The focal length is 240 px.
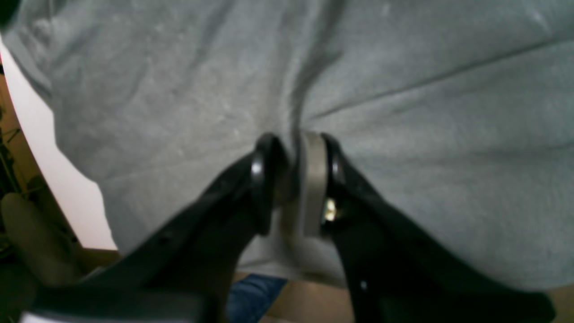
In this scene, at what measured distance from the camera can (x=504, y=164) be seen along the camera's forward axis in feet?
0.33

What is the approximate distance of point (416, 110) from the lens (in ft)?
0.34
